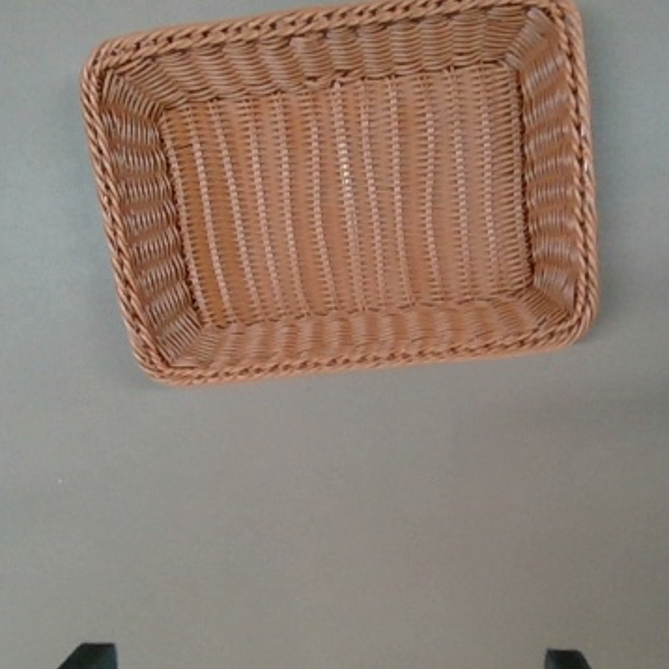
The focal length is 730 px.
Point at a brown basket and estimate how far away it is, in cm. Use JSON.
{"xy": [344, 184], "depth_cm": 55.7}
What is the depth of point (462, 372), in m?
0.595
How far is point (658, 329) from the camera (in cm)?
58.0
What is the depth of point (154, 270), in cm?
54.9
